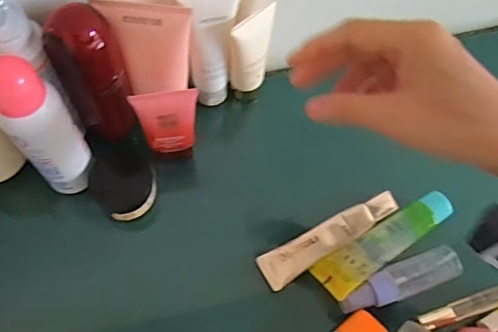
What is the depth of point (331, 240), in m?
0.45
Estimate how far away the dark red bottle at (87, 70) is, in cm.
41.8
